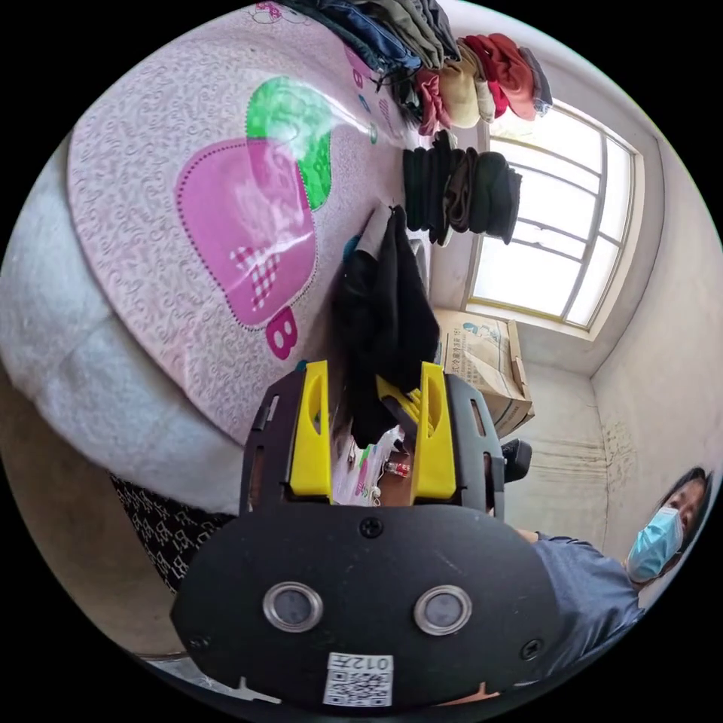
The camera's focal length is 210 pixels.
Which has the larger distance to the camera, the spot at x=361, y=203 or the spot at x=340, y=446? The spot at x=340, y=446
Which has the larger distance to the camera, the spot at x=534, y=315 or the spot at x=332, y=531? The spot at x=534, y=315
Which has the larger distance to the camera, the spot at x=535, y=434 or the spot at x=510, y=225? The spot at x=535, y=434
Give the depth of the spot at x=535, y=457 relative to the camera. No need to be exact. 1595 millimetres
How far does the spot at x=534, y=315 sit from the spot at x=510, y=225? No need to be exact. 2300 millimetres
Please give distance of the spot at x=361, y=203 from the spot at x=535, y=457. No need to be exact. 2469 millimetres
I need the actual distance from the spot at x=340, y=446 to the spot at x=332, y=531, not the on-screen one. No need to be exact. 338 millimetres
